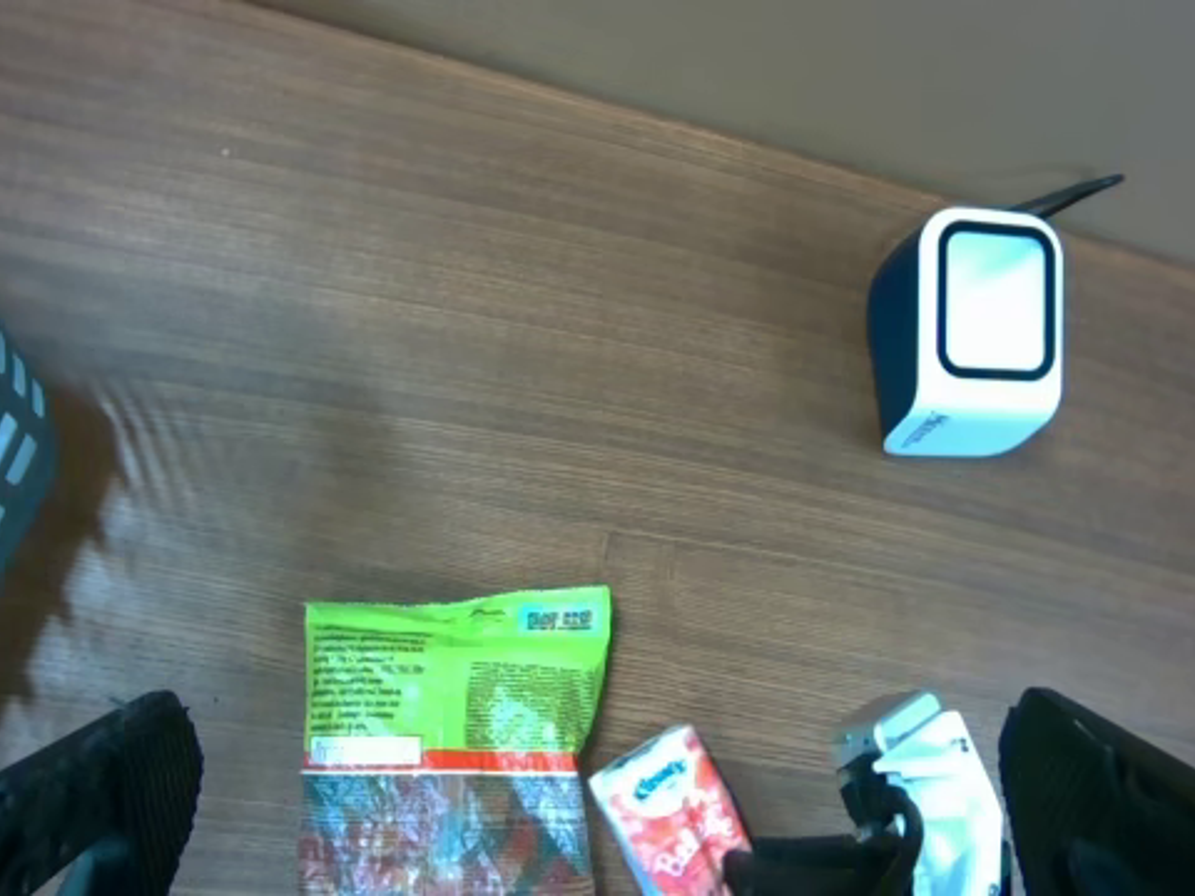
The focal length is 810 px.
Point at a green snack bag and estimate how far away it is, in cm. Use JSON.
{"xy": [456, 685], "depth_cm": 36.2}
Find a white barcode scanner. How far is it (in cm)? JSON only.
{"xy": [964, 294], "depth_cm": 42.7}
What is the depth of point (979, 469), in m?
0.484
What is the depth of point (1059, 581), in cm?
46.8
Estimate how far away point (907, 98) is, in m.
0.483
